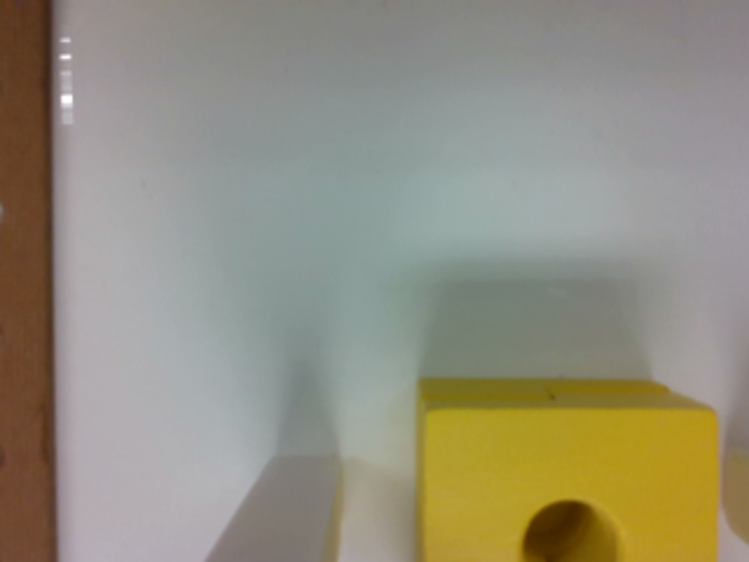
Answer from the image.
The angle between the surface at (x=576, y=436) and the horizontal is 2°.
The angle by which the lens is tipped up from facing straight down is 1°.
